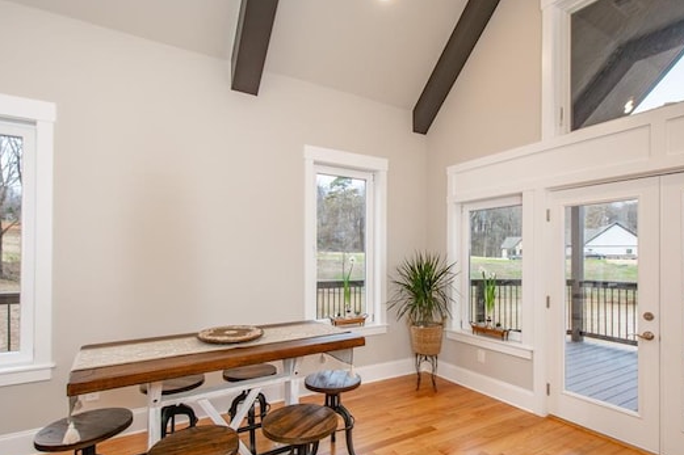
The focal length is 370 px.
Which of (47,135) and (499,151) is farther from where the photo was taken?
(499,151)

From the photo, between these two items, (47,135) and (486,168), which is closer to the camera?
(47,135)

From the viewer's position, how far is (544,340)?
3175 mm

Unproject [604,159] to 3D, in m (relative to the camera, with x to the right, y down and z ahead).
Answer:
(2.02, -0.52, 2.82)

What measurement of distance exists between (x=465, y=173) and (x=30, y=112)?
12.5ft

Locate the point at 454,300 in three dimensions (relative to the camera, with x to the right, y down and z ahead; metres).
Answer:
(1.30, 0.85, 4.18)

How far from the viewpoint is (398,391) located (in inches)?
148

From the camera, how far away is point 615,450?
254 centimetres

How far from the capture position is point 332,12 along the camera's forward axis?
348 cm

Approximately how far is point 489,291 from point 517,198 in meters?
1.01

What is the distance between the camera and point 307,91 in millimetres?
3895

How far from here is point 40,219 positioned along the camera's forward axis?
278 centimetres

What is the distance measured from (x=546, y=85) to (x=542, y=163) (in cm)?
66

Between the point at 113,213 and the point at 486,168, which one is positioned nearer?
the point at 113,213

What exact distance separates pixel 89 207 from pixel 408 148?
3282 millimetres

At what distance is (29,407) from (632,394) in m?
4.39

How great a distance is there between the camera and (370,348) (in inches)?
162

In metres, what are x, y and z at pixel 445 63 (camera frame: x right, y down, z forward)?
(1.14, -1.77, 4.10)

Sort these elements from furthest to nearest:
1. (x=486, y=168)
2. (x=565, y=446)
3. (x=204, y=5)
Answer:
(x=486, y=168)
(x=204, y=5)
(x=565, y=446)

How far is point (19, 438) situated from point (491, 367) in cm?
392

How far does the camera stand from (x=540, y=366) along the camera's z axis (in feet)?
10.4

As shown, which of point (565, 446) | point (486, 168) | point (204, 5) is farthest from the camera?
point (486, 168)

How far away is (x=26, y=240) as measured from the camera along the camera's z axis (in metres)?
2.78
